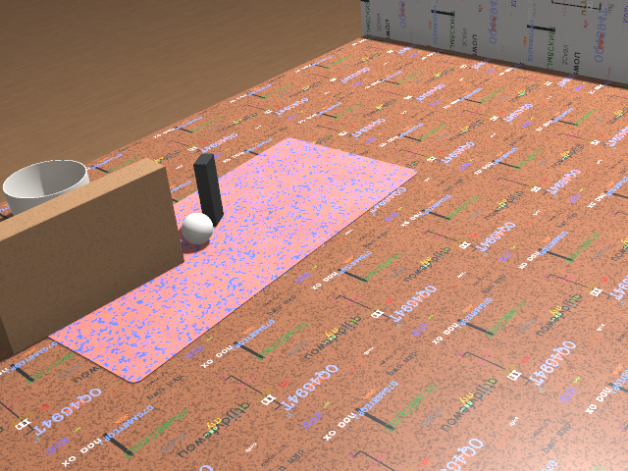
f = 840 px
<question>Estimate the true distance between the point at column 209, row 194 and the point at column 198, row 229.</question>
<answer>~5.7 cm</answer>
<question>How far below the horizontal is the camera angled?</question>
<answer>~31°</answer>
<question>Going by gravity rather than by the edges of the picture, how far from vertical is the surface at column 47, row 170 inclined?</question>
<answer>~1°</answer>
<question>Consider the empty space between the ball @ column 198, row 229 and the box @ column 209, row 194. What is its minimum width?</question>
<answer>~1.8 cm</answer>
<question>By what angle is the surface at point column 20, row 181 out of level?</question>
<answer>~88°</answer>
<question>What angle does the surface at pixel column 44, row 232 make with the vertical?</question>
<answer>~0°</answer>
